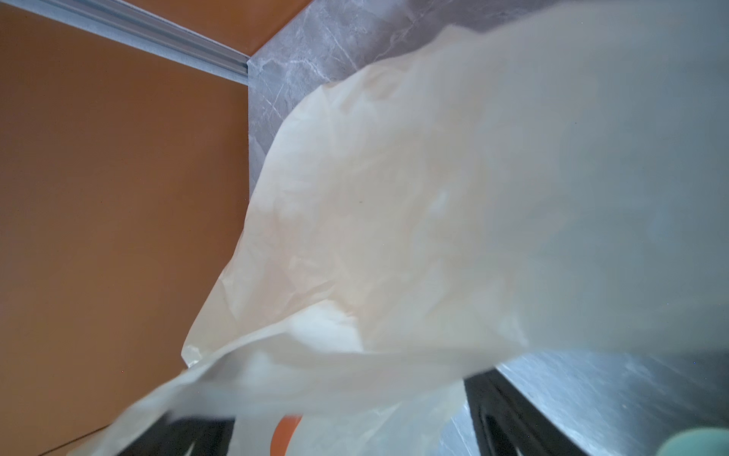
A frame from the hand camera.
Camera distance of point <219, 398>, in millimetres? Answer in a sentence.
The picture puts point <219, 398> at a depth of 79 mm.
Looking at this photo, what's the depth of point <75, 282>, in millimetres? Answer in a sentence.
The distance between the lens and point <75, 282> is 398 mm.
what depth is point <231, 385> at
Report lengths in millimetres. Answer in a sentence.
From the look of it, point <231, 385> is 85 mm from the camera.
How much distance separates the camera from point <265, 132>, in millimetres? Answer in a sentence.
The distance between the camera and point <265, 132> comes out to 462 mm.
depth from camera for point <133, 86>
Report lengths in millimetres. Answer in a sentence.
Measured from the camera, point <133, 86> is 436 mm away.
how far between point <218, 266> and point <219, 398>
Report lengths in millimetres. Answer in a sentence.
The direct distance between point <218, 266> and point <219, 398> works out to 527 mm.
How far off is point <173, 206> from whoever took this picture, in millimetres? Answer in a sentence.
The z-distance from the camera to point <173, 206> is 482 mm.
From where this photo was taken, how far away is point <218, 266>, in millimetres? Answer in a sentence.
From where the picture was taken, point <218, 266> is about 542 mm away.
